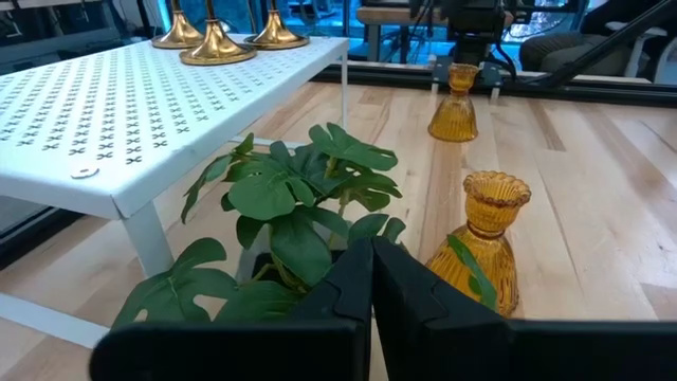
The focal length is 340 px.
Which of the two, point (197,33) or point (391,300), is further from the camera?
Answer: point (197,33)
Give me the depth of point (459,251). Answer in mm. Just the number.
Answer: 177
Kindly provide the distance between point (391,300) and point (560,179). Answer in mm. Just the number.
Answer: 399
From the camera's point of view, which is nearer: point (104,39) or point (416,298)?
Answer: point (416,298)
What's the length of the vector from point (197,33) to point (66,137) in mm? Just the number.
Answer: 234
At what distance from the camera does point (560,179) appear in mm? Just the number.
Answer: 393
